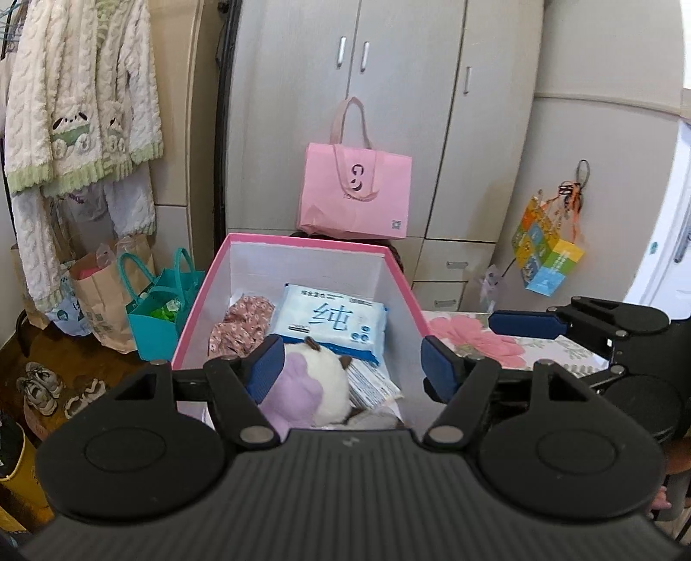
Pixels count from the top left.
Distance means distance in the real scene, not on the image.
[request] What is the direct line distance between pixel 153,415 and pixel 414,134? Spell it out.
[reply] One hundred four centimetres.
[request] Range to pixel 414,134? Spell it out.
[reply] Ninety-six centimetres.
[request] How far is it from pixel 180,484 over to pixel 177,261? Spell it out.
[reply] Ninety centimetres.
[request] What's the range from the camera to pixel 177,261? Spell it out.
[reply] Eighty-one centimetres.
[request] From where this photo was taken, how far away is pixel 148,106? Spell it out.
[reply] Seventy-four centimetres.
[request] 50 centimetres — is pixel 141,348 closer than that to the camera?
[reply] No.
